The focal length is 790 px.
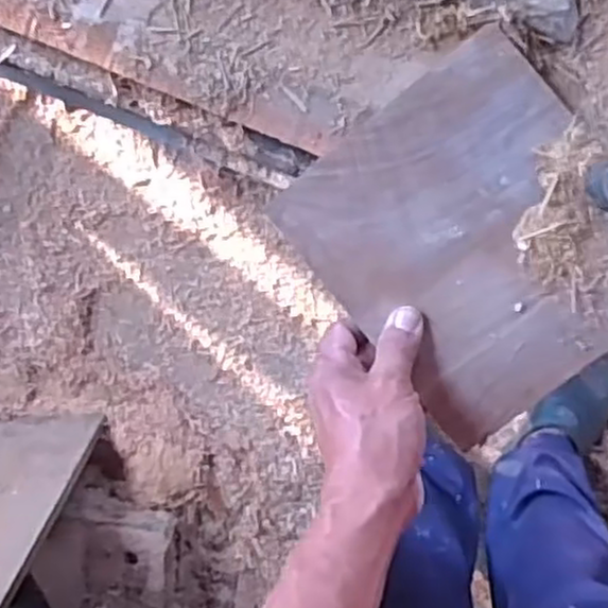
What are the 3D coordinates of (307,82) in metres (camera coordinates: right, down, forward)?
(0.002, -0.143, 0.499)

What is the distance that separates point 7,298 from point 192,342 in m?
0.311

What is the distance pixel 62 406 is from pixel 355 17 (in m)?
0.955

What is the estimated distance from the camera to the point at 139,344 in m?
1.263

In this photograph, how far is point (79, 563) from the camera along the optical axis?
1174mm

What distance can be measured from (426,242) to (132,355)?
2.794ft

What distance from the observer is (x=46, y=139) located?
120.7 centimetres

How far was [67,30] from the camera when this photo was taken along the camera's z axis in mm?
509

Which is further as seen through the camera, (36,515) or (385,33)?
(36,515)

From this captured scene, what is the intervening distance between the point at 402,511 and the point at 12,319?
987 mm

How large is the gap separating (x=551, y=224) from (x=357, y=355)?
0.144 m

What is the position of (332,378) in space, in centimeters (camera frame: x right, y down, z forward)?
(1.7, 4.3, 47.8)

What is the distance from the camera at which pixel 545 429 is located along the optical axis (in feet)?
3.650

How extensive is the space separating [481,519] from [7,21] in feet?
2.853

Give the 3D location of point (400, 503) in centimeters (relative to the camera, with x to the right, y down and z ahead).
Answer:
(5.2, 10.6, 44.7)

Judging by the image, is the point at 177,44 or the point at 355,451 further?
the point at 177,44

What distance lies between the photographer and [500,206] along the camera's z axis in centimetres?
48.7

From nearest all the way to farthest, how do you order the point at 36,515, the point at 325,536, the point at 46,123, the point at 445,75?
the point at 325,536
the point at 445,75
the point at 36,515
the point at 46,123

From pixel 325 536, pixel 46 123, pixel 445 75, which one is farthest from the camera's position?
pixel 46 123

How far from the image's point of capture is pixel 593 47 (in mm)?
475

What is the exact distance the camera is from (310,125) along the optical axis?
0.506m

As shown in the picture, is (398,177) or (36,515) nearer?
(398,177)

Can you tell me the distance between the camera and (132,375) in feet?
4.143
